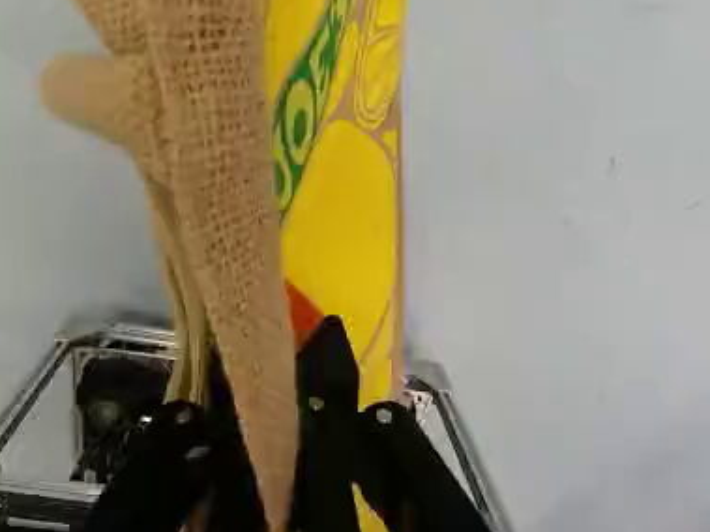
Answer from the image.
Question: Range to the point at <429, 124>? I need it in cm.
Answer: 59 cm

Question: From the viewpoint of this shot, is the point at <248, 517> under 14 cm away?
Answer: yes

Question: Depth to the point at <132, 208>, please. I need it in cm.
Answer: 59 cm

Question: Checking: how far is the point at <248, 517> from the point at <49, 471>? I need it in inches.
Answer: 34 in

